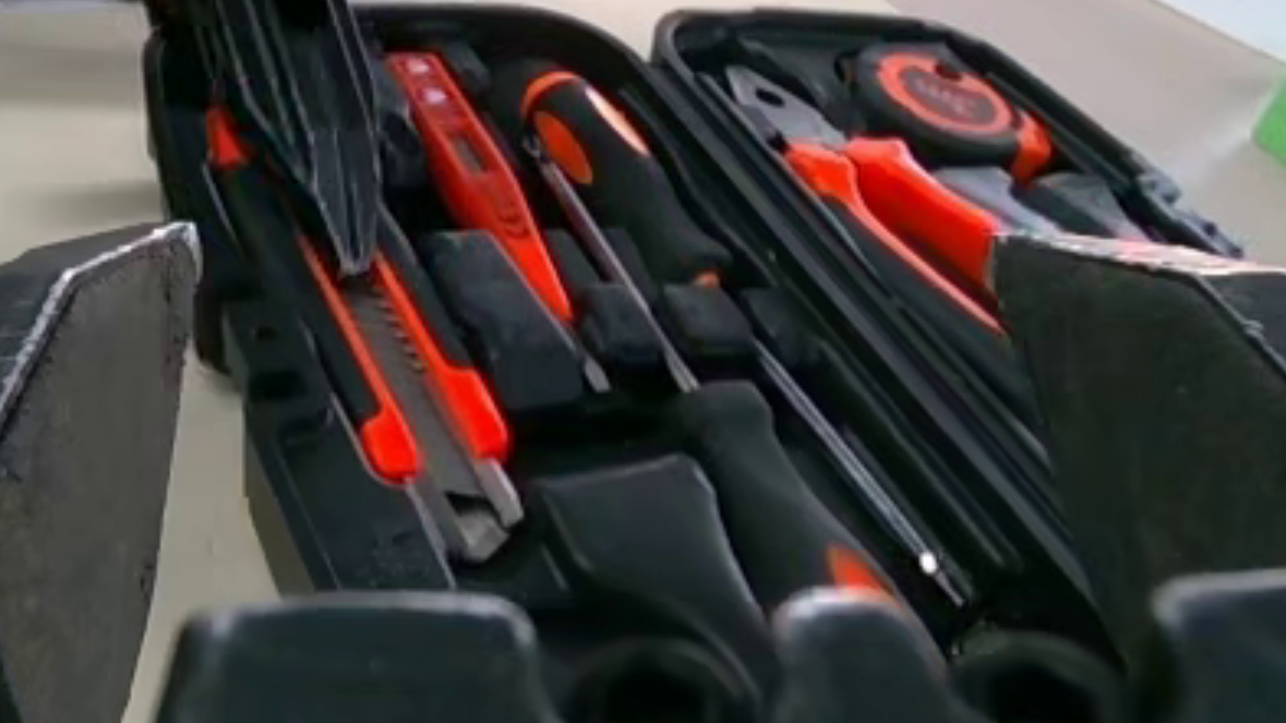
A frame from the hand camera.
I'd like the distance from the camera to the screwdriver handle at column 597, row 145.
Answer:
31.8 centimetres
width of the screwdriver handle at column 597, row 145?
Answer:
2.0 centimetres
